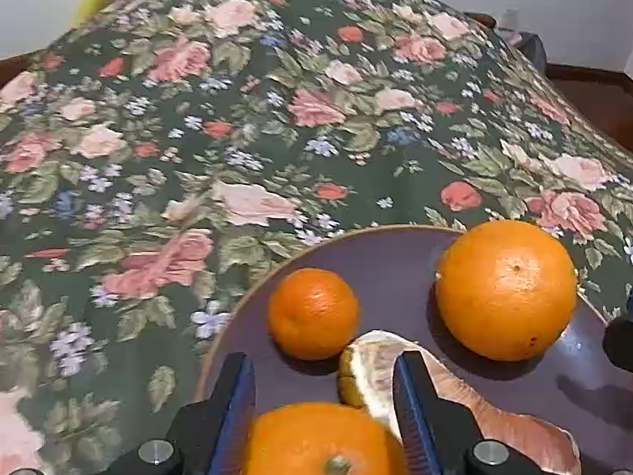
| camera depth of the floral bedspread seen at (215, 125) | 357 mm |
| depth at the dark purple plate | 220 mm |
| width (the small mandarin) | 37 mm |
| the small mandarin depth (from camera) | 176 mm |
